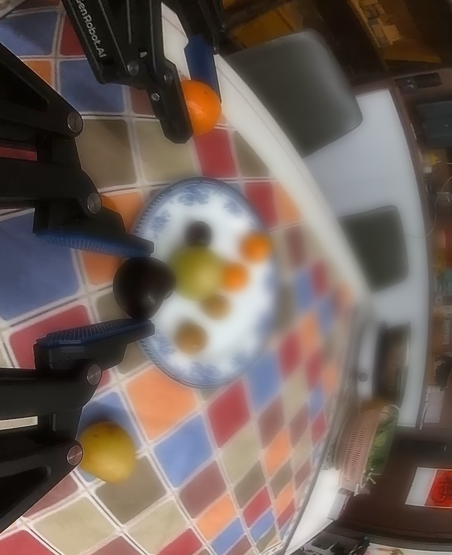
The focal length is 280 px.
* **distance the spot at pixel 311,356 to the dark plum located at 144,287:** 0.422 m
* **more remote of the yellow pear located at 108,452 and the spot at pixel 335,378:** the spot at pixel 335,378
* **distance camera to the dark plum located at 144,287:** 0.119 m
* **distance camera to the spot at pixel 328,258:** 0.552 m
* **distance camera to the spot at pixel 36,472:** 0.046 m
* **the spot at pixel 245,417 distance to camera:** 0.324 m
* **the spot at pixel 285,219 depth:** 0.422 m
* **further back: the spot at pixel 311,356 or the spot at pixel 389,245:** the spot at pixel 389,245
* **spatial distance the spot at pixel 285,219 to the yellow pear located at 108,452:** 0.387 m
